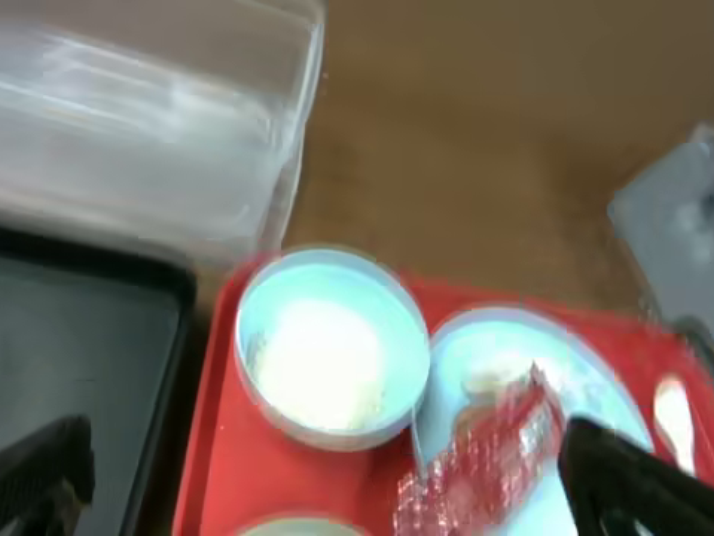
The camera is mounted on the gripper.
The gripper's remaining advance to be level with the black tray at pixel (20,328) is 167 mm.
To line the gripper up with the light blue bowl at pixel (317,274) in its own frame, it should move 8 mm to the left and 73 mm down.
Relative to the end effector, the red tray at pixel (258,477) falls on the left.
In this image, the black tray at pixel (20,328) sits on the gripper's left.
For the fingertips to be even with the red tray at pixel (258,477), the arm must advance 124 mm.
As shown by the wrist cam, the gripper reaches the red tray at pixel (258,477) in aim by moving down.
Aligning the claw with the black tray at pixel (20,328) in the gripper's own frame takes 182 mm to the left and 83 mm down.
